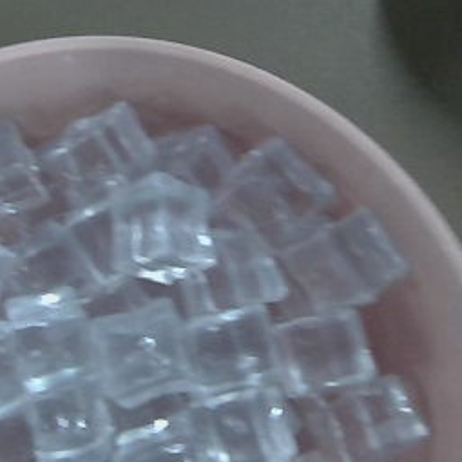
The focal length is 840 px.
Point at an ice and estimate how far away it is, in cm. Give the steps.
Position in the image: (162, 241)
Edge pixels: (163, 174), (163, 283)
Apparent size = 283 - 174 = 109 px
Physical size ≈ 3.0 cm
Distance = focal length · physical size / apparent size = 840 · 3.0 / 109 = 23.1 cm
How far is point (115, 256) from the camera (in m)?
0.233
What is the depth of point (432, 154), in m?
0.296
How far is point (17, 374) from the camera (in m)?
0.224
